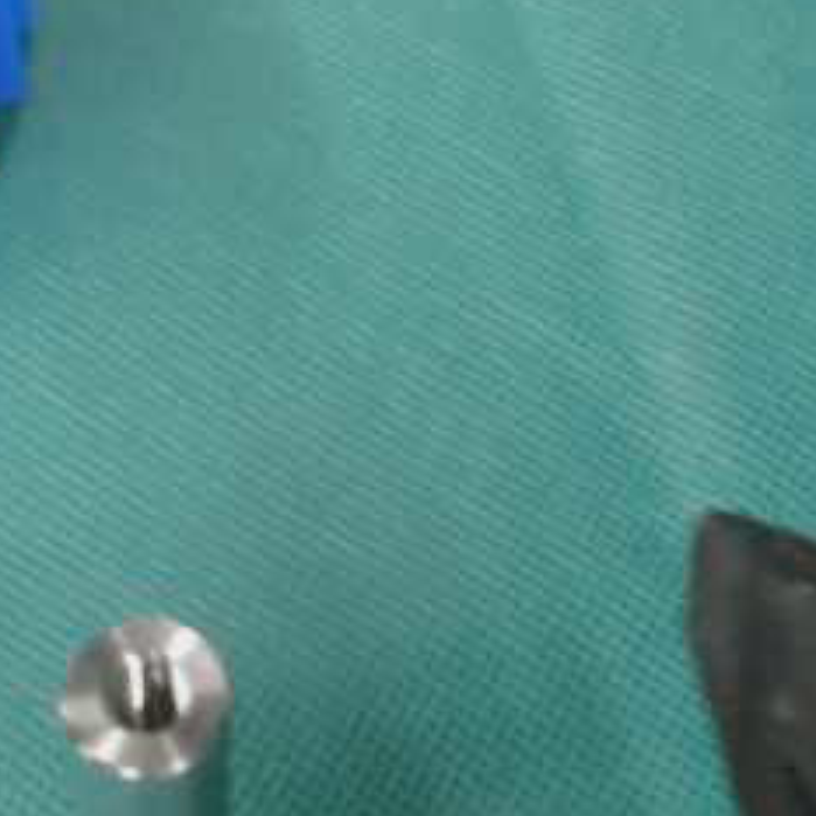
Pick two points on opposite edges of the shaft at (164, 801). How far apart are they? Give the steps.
Real size ≈ 1.1 cm
Edge pixels: (78, 801), (229, 801)
Size in the image = 229 - 78 = 151 px
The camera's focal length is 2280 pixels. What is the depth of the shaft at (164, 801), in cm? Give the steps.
Distance from the camera = focal length * real size / size in the image = 2280 * 1.1 / 151 = 16.6 cm
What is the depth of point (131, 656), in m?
0.16
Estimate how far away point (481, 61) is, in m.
0.25
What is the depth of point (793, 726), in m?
0.14
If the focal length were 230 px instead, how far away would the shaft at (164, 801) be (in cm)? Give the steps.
Distance from the camera = focal length * real size / size in the image = 230 * 1.1 / 151 = 1.7 cm
